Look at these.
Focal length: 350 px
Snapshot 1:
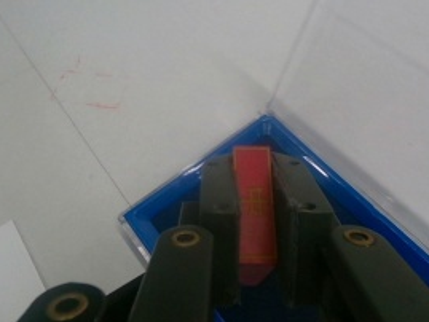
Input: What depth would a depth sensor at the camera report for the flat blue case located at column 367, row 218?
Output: 5.4 inches
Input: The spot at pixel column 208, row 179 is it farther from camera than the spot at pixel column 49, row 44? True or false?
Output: false
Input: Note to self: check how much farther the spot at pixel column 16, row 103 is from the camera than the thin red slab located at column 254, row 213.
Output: 4.2 inches
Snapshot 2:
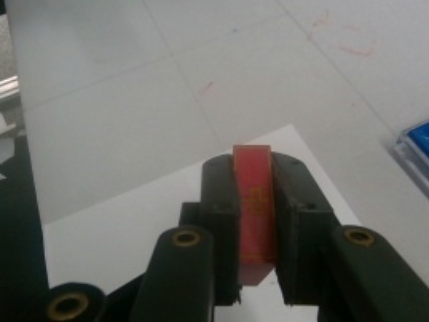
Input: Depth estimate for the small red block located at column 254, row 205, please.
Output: 3.8 inches
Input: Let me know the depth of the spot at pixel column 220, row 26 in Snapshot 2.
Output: 10.0 inches
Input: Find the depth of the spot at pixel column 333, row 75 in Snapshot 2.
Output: 8.7 inches
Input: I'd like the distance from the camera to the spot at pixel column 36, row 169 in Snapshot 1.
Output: 7.0 inches
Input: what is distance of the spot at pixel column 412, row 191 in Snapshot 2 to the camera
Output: 6.9 inches
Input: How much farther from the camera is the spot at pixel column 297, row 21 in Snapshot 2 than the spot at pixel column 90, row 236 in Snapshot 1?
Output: 3.6 inches
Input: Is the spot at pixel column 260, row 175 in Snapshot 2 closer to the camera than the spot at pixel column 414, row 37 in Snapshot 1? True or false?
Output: true
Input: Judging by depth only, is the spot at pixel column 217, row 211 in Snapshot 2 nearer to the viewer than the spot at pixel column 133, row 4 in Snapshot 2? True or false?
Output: true
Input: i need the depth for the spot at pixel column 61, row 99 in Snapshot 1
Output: 7.9 inches
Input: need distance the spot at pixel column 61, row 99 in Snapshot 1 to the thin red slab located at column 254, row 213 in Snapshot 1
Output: 6.1 inches
